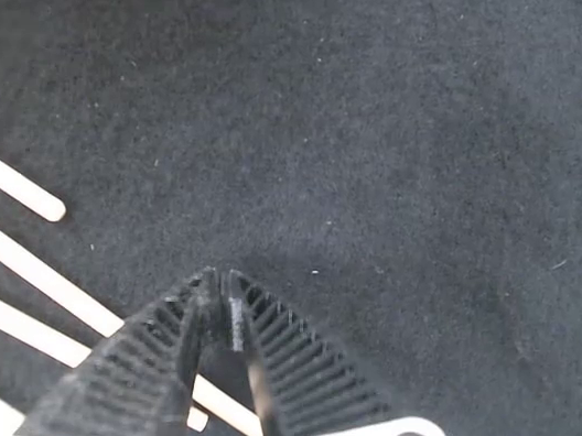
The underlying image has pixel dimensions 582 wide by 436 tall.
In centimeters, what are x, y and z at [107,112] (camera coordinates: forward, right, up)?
(14.8, -5.4, 3.1)

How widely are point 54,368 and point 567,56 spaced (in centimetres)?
19.3

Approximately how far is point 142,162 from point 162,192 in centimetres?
1.1

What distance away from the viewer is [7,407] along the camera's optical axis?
5.32 inches

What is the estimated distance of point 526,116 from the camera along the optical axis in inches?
6.75

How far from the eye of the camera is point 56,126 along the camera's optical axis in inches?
5.70

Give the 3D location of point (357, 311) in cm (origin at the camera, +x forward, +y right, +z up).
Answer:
(15.6, 2.1, -2.9)

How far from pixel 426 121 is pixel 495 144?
25 millimetres

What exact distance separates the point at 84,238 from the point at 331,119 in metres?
0.083

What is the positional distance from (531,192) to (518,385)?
0.211 ft

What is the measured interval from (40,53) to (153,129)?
39 millimetres

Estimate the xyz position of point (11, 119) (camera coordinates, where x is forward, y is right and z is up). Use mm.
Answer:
(143, -80, 28)

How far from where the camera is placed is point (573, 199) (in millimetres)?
172

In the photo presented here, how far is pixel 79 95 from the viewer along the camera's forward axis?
14.7 centimetres

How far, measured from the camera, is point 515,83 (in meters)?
0.171

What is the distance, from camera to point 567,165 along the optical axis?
0.565 feet

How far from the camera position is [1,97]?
0.143 m

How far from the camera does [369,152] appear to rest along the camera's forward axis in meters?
0.161
